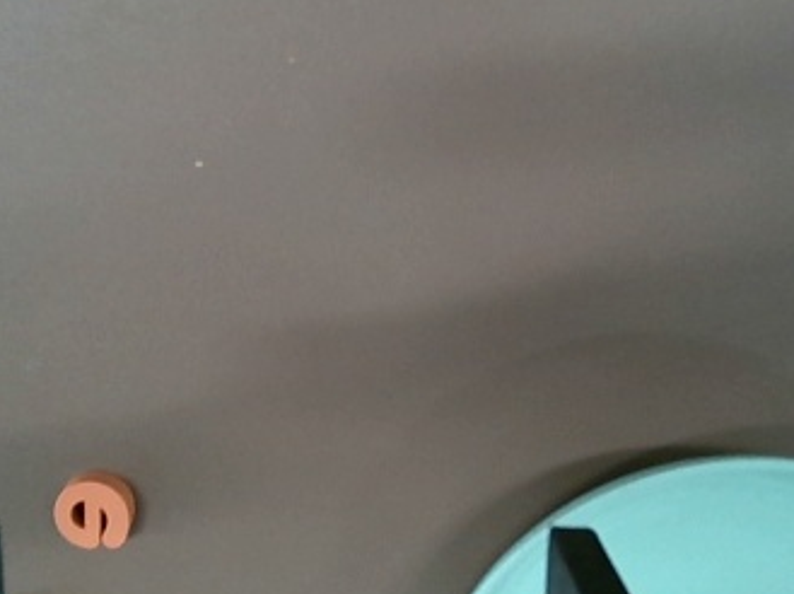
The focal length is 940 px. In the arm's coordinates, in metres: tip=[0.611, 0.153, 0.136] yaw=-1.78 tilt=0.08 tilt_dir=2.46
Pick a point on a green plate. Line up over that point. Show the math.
Green plate: at (773, 571)
Going straight down, the gripper lands at: (322, 312)
Gap right in the picture ≈ 0.149 m
Gap up in the picture ≈ -0.088 m
Picture right, in the arm's axes = (cos(yaw), sin(yaw)) = (cos(-1.78), sin(-1.78)) = (-0.208, -0.978)
Picture up, in the arm's axes = (-sin(yaw), cos(yaw)) = (0.978, -0.208)
Move = gap right × picture right + gap up × picture up = 0.149 × (-0.208, -0.978) + (-0.088) × (0.978, -0.208) = (-0.117, -0.127) m
New position = tip + move = (0.611, 0.153) + (-0.117, -0.127) = (0.494, 0.026) m
Length of the move = √((-0.117)² + (-0.127)²) = 0.173 m
Already lined up (within 0.02 m)? 0.173 ≥ 0.02, so no
